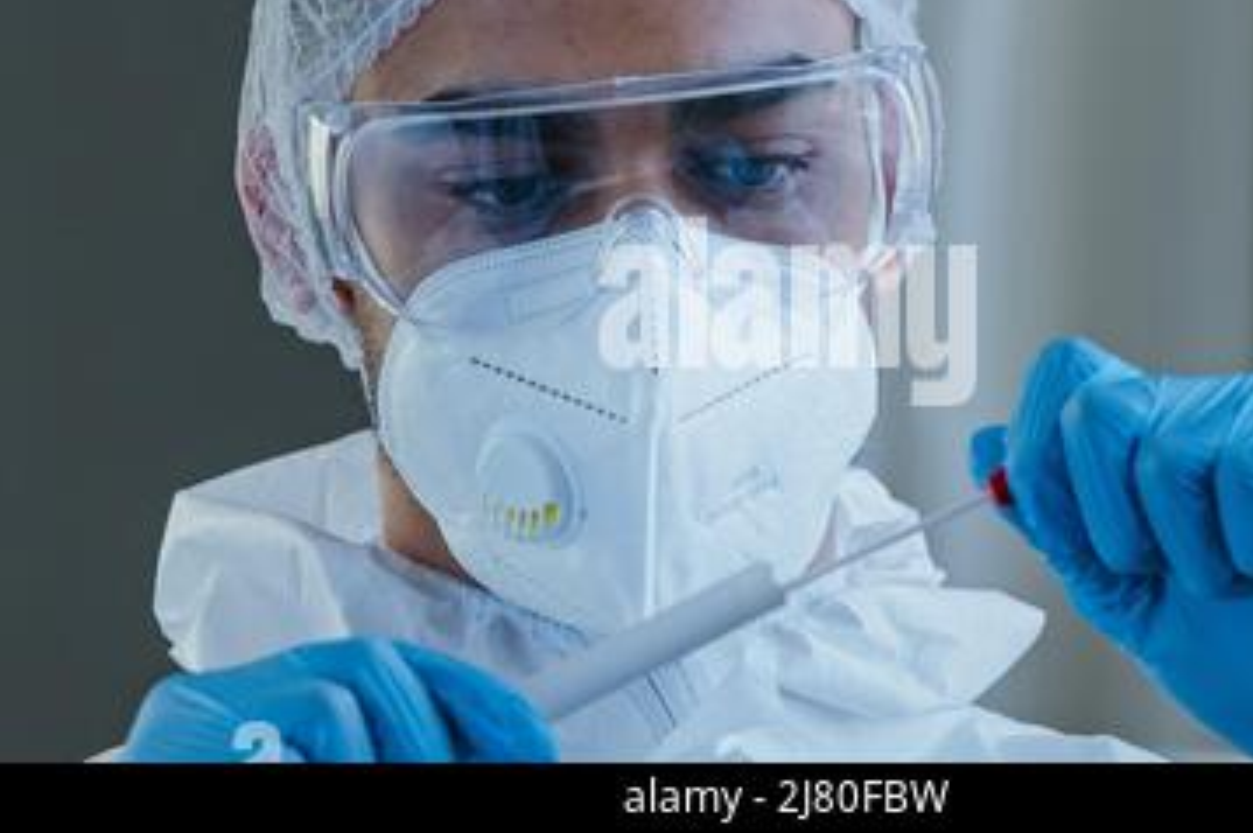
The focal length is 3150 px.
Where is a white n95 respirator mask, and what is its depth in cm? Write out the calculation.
Pixel: (628, 411)
Endpoints: (383, 442), (876, 379)
Apparent size = sqrt((876 - 383)^2 + (442 - 379)^2) = 497 px
Real size: about 13.1 cm
Distance = focal length * real size / apparent size = 3150 * 13.1 / 497 = 83.0 cm
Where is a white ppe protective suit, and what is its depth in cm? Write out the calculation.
Pixel: (694, 708)
Endpoints: (162, 554), (1142, 757)
Apparent size = sqrt((1142 - 162)^2 + (757 - 554)^2) = 1001 px
Real size: about 28.2 cm
Distance = focal length * real size / apparent size = 3150 * 28.2 / 1001 = 88.7 cm
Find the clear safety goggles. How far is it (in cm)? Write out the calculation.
Pixel: (617, 155)
Endpoints: (316, 190), (932, 141)
Apparent size = sqrt((932 - 316)^2 + (190 - 141)^2) = 618 px
Real size: about 16.6 cm
Distance = focal length * real size / apparent size = 3150 * 16.6 / 618 = 84.6 cm
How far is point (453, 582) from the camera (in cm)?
87.7
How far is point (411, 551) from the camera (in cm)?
88.5
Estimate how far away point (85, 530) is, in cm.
87.1
